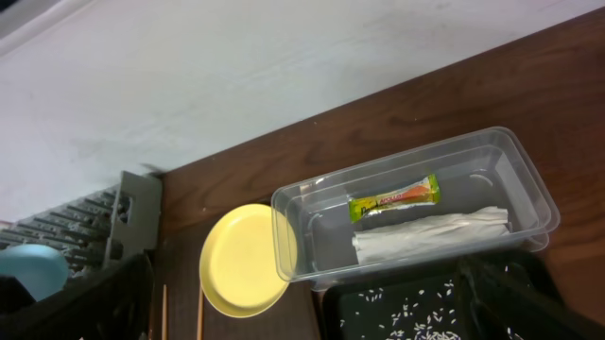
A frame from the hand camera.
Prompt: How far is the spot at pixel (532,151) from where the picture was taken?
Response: 43.2 centimetres

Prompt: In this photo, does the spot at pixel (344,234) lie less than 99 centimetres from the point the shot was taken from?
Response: yep

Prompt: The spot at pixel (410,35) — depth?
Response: 48.2 centimetres

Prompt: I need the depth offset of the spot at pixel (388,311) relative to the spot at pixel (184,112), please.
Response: -14.5 centimetres

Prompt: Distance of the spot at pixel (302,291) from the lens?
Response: 47.4 centimetres

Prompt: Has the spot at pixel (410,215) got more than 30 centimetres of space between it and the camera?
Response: yep

